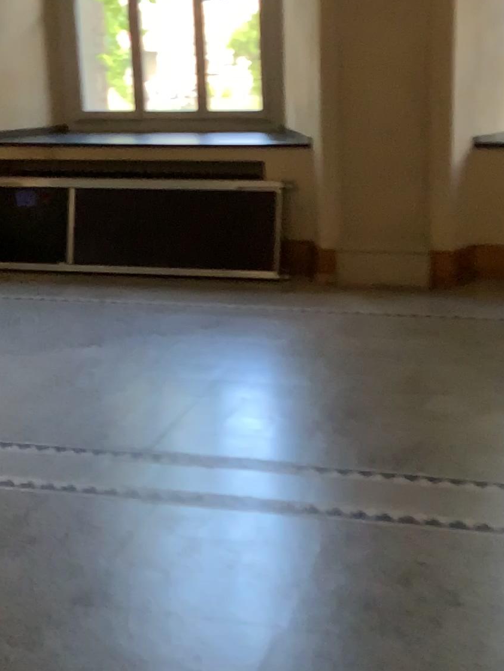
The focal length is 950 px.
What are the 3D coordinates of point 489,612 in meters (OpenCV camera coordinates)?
(0.63, 0.73, 2.57)

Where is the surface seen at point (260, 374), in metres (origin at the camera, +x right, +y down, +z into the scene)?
(0.04, 0.18, 4.48)

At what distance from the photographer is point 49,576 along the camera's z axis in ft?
9.36

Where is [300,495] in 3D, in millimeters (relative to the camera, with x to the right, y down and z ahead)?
(168, 541, 3271)

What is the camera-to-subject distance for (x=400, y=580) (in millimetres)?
2735

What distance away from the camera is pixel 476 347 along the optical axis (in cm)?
476

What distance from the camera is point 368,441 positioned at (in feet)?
12.1

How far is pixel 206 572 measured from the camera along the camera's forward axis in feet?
9.30

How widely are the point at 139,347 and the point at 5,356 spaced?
67cm

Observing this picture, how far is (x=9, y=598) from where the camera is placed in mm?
2750

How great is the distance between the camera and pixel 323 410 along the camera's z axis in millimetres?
4011

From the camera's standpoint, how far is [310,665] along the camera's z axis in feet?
7.85

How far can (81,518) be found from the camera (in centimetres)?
319
